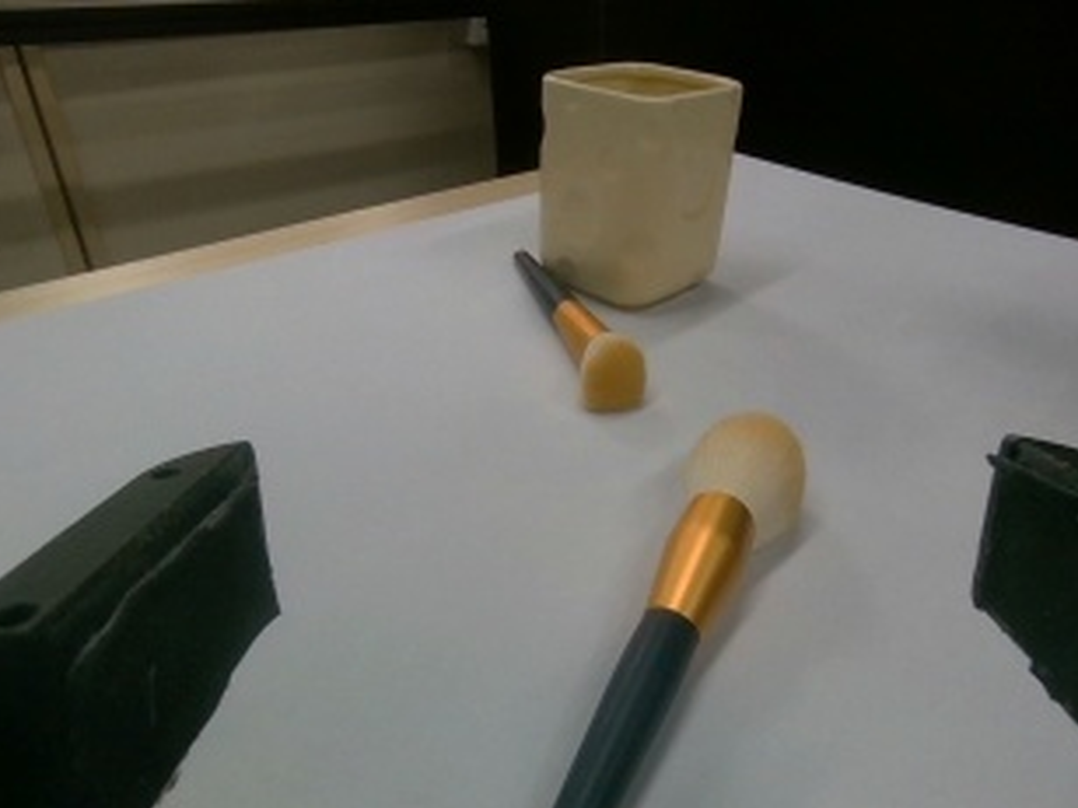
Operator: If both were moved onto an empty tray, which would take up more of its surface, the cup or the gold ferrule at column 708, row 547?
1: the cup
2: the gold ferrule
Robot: 1
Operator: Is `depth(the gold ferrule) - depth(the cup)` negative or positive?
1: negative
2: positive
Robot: 1
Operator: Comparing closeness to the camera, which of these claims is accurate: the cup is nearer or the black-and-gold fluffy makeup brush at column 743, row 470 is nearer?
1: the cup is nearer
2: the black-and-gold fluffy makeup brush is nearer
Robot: 2
